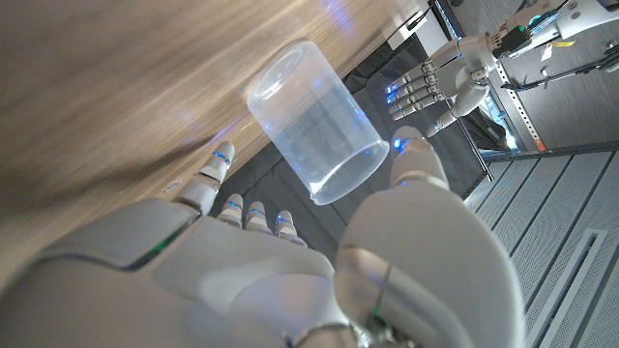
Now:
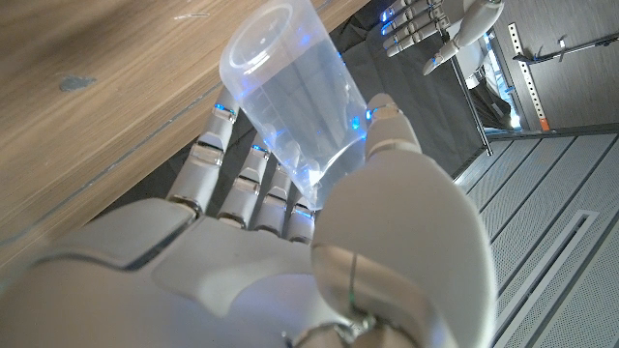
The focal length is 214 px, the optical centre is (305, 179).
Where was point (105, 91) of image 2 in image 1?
[185, 182]
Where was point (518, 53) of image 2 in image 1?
[505, 82]
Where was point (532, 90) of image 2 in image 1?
[523, 114]
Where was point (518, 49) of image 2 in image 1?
[505, 79]
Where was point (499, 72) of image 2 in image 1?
[490, 100]
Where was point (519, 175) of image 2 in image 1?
[523, 195]
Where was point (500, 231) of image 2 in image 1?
[512, 253]
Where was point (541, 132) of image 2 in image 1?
[538, 153]
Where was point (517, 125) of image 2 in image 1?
[514, 146]
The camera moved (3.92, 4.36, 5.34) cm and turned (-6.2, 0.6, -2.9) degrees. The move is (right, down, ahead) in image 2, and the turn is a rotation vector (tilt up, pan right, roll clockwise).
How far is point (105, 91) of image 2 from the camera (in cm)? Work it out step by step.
Same point in image 1: (185, 182)
Lens distortion: small, but non-square pixels can throw off triangulation
Depth ≈ 19.5 cm
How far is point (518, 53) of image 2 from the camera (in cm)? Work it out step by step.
Same point in image 1: (505, 82)
Lens distortion: small, but non-square pixels can throw off triangulation
Depth ≈ 154.9 cm
